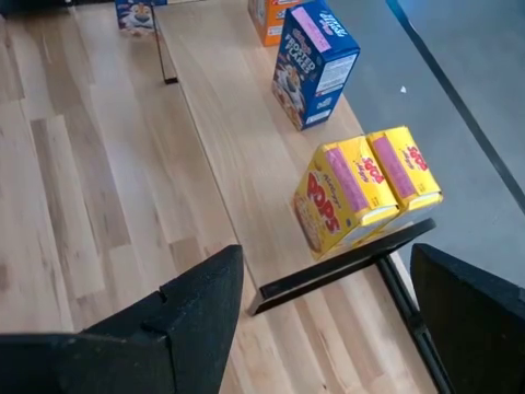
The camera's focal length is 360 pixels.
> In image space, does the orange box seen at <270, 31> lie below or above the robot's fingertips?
above
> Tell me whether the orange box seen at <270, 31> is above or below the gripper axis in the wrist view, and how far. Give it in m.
0.096 m up
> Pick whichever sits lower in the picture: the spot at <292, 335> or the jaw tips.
the spot at <292, 335>
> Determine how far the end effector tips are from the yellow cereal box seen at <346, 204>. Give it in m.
~0.173 m
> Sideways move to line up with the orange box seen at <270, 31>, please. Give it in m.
0.047 m left
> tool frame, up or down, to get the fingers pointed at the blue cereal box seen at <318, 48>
up
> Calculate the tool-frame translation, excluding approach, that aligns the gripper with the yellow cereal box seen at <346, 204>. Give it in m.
0.027 m right, 0.048 m down
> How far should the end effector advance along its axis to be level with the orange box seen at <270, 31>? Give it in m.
~0.406 m
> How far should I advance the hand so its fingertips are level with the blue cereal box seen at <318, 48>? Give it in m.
~0.260 m
